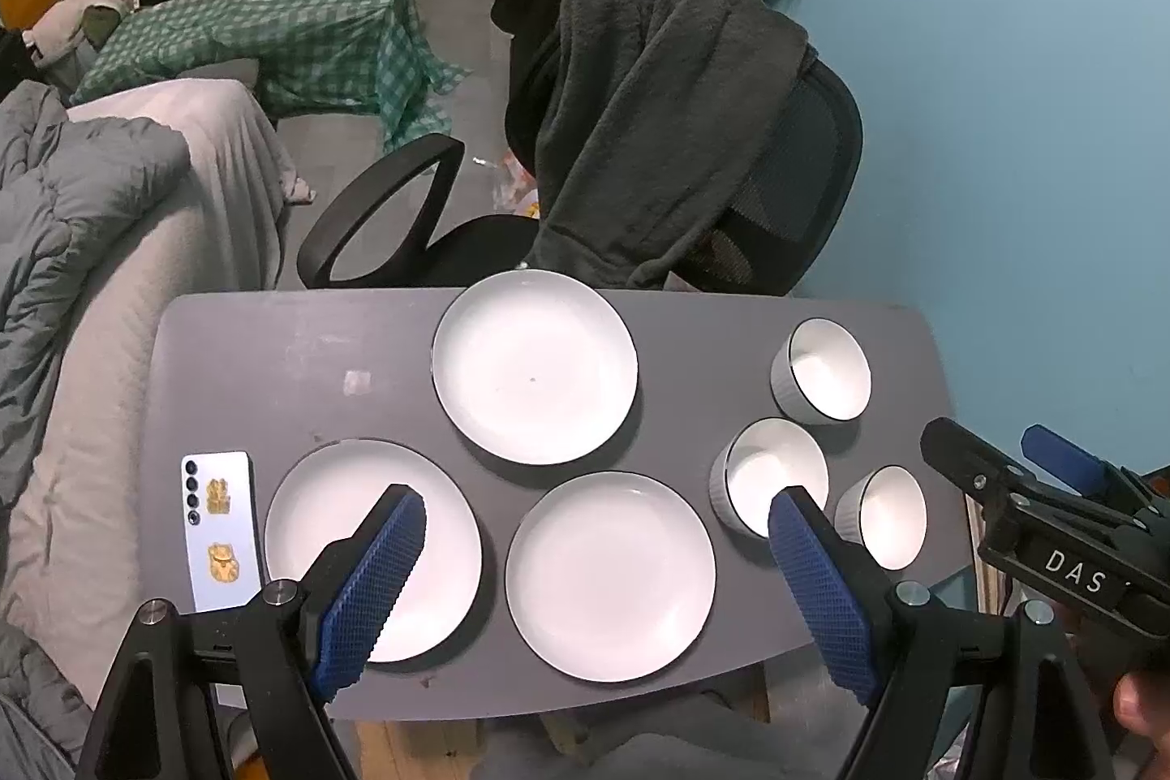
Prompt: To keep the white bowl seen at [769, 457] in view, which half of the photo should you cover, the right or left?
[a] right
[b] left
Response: b

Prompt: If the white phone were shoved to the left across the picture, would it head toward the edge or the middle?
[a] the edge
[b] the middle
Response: a

